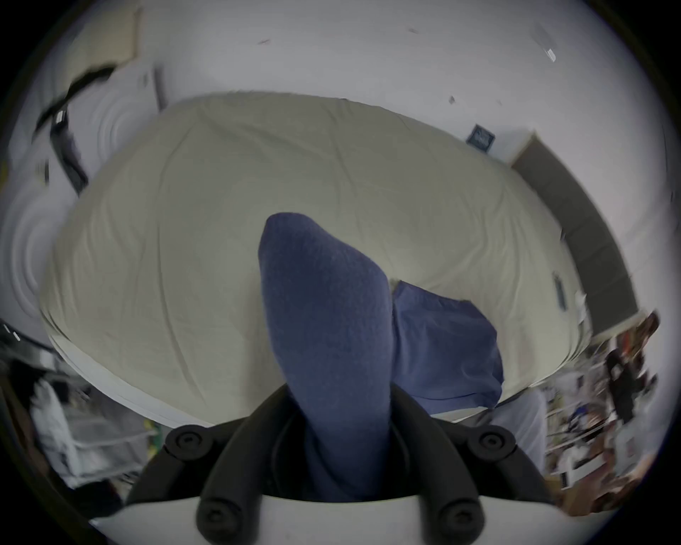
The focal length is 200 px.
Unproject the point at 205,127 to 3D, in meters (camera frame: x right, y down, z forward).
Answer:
(-0.505, -0.547, 0.510)

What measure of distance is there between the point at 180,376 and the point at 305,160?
484mm

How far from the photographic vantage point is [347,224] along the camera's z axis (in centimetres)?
34.3

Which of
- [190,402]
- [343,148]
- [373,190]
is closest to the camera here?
[190,402]

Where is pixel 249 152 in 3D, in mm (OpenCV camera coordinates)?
(-233, -310, 422)

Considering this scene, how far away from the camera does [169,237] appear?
29.5 cm

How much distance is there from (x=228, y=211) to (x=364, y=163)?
0.323m

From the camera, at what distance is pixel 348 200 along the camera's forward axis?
0.369 metres

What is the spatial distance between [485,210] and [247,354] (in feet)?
1.975

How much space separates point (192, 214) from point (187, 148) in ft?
1.161

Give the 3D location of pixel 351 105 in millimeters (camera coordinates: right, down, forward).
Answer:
(47, -729, 681)

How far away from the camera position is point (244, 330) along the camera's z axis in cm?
25.0

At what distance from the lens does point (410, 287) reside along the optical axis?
0.296 m

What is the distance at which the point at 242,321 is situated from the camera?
0.255 metres

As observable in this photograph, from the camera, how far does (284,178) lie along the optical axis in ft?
1.252

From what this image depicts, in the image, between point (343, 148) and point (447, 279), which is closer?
point (447, 279)

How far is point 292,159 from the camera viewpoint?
0.415m

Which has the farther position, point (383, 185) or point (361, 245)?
point (383, 185)

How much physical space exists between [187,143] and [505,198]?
105.9cm

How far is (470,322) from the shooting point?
0.914 ft

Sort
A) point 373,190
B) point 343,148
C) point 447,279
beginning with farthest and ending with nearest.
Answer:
point 343,148 > point 373,190 > point 447,279

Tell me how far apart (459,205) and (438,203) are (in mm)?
61
